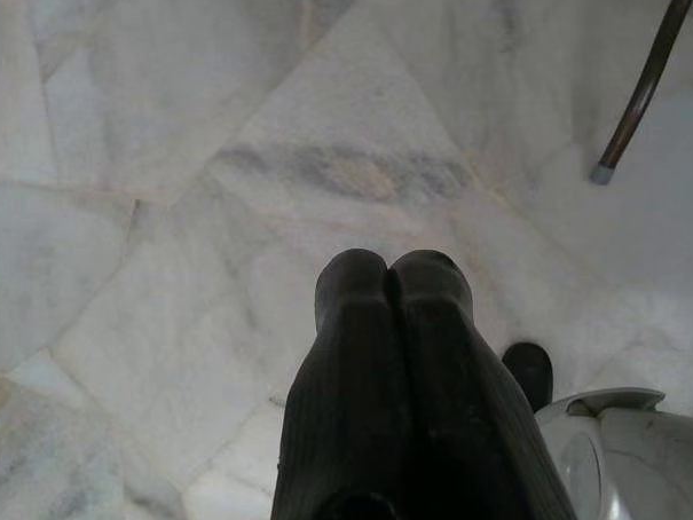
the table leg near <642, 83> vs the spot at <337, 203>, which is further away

spot at <337, 203>

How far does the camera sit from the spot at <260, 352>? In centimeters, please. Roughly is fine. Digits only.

67

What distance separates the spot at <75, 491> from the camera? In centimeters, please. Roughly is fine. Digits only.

70

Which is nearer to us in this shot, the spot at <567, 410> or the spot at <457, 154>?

spot at <567, 410>

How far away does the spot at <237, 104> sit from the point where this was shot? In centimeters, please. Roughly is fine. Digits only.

71

